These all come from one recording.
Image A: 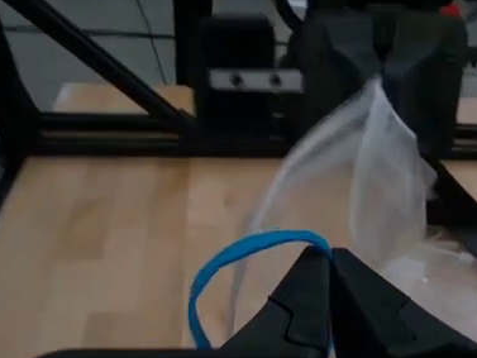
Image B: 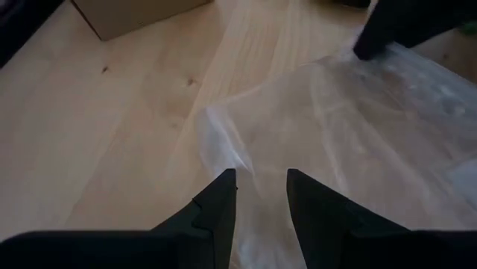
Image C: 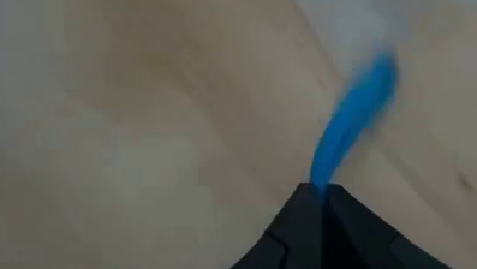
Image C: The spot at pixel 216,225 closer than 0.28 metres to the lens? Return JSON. {"estimate": true}
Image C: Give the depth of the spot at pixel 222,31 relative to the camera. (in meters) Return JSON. {"estimate_m": 0.161}
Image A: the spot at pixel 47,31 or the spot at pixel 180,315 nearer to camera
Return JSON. {"estimate": "spot at pixel 180,315"}
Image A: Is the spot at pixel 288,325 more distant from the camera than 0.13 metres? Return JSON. {"estimate": false}
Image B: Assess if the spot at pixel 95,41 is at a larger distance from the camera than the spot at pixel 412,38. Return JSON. {"estimate": true}
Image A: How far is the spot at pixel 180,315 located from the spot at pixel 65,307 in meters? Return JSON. {"estimate_m": 0.106}
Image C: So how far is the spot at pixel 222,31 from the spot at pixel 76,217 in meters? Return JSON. {"estimate_m": 0.088}
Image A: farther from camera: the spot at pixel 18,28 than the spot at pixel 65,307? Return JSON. {"estimate": true}
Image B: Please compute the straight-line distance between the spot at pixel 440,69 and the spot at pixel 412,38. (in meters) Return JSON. {"estimate_m": 0.032}
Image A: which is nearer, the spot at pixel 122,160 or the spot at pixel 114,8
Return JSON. {"estimate": "spot at pixel 122,160"}
